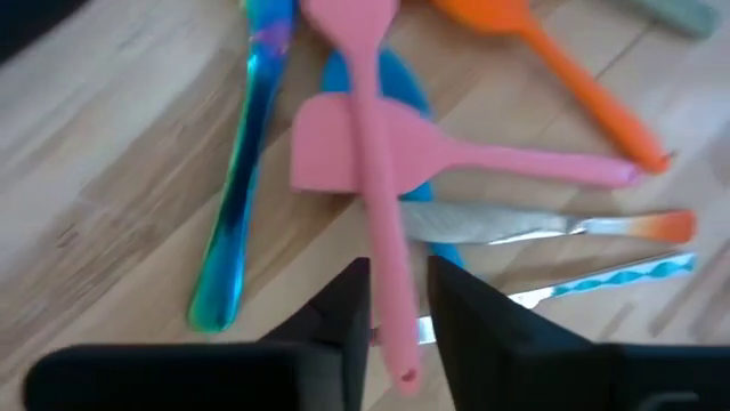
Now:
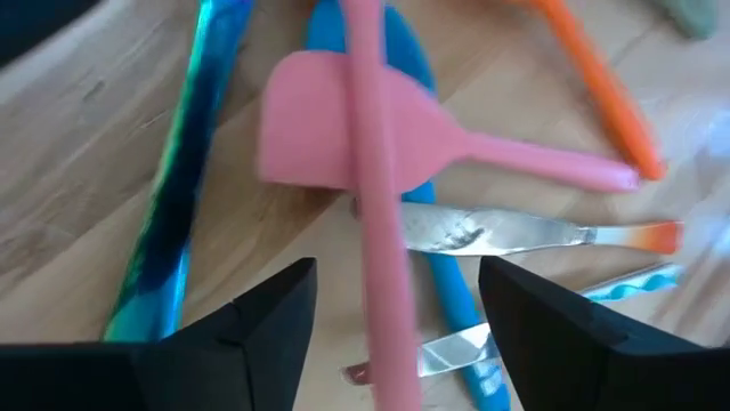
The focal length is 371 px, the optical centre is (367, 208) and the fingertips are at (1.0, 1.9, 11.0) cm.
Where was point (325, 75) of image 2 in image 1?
[336, 110]
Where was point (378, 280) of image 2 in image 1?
[383, 266]
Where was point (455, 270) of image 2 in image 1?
[455, 255]
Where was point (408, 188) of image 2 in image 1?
[406, 191]
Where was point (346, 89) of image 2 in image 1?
[352, 120]
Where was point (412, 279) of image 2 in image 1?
[413, 263]
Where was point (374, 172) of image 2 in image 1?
[377, 179]
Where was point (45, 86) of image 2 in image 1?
[151, 131]
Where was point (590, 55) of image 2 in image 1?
[573, 68]
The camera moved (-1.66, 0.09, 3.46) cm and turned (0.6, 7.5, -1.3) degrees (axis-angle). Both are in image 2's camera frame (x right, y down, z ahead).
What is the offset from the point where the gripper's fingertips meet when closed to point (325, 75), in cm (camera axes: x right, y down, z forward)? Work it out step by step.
Same point in image 1: (336, 110)
Lens distortion: small
Without the rotation = (336, 110) rotated by (-0.6, -7.5, 1.3) degrees = (289, 111)
Shift in x = 289 - 325 = -36 px
Pixels from centre = 289 - 367 = -78 px
Depth = (focal length * move right - pixels from centre * move ahead) / shift = (371 * (-1.66) - (-78) * 3.46) / (-36) = (-615.86 - (-269.88)) / (-36) = -345.98 / (-36) = 9.6 cm
Right of the camera = (x - centre x) * depth / focal length = (325 - 367) * 9.6 / 371 = -1.1 cm
Down from the camera = (y - centre y) * depth / focal length = (75 - 208) * 9.6 / 371 = -3.4 cm
From the fingertips = (right, down, depth) - fingertips = (-1.1, -3.4, 9.6) - (1.0, 1.9, 11.0) = (-2.1, -5.3, -1.4) cm
Is that point where the fingertips would close? no
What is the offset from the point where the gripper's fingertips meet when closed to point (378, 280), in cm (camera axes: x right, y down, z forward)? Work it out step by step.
Same point in image 1: (383, 266)
Lens distortion: small
Without the rotation = (383, 266) rotated by (-0.6, -7.5, 1.3) degrees = (333, 270)
Shift in x = 333 - 378 = -45 px
Pixels from centre = 333 - 367 = -34 px
Depth = (focal length * move right - pixels from centre * move ahead) / shift = (371 * (-1.66) - (-34) * 3.46) / (-45) = (-615.86 - (-117.64)) / (-45) = -498.22 / (-45) = 11.1 cm
Right of the camera = (x - centre x) * depth / focal length = (378 - 367) * 11.1 / 371 = 0.3 cm
Down from the camera = (y - centre y) * depth / focal length = (280 - 208) * 11.1 / 371 = 2.2 cm
From the fingertips = (right, down, depth) - fingertips = (0.3, 2.2, 11.1) - (1.0, 1.9, 11.0) = (-0.7, 0.3, 0.1) cm
Is that point where the fingertips would close? yes
